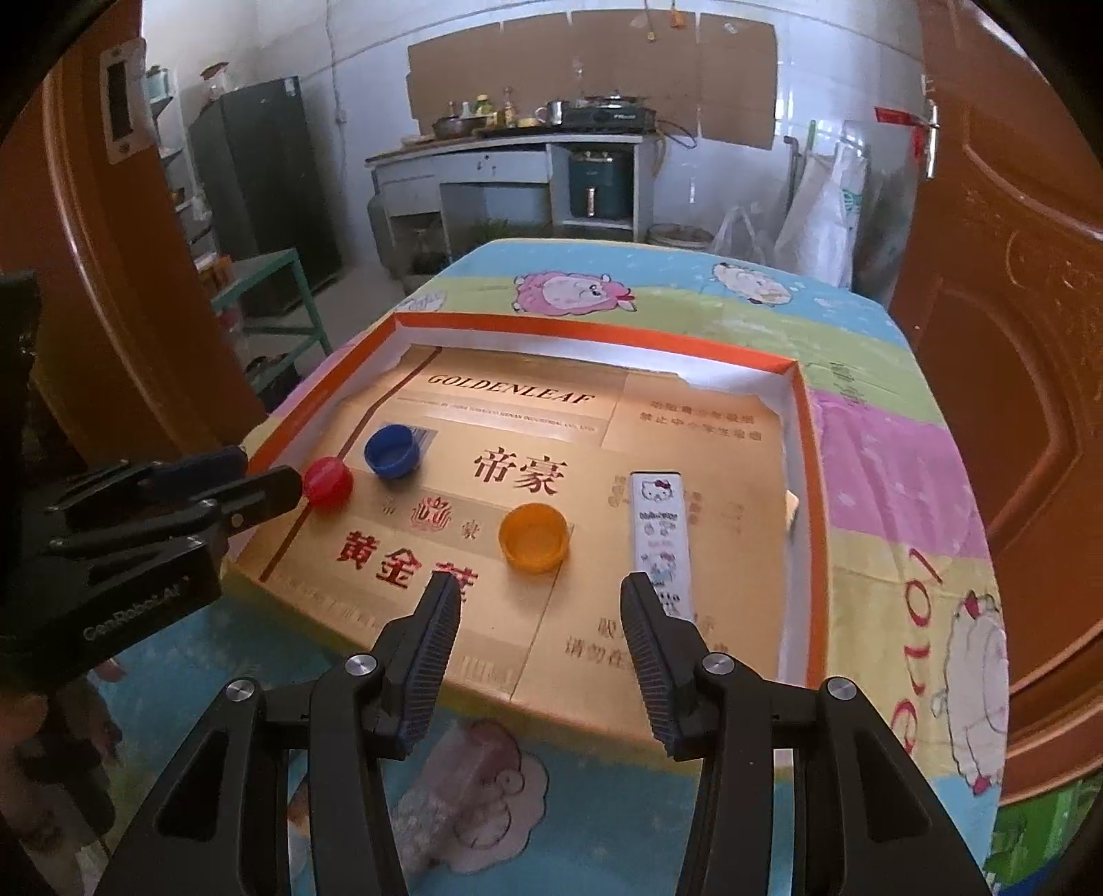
If you widened the canvas to add room next to the orange plastic bottle cap near (534,536) on the side away from the red cap near (327,480), which edge would you extend, right or left?
[A] left
[B] right
[B]
Which side edge of the image is the orange plastic bottle cap near (534,536) not nearer to than the red cap near (327,480), left or right?
[A] right
[B] left
[B]
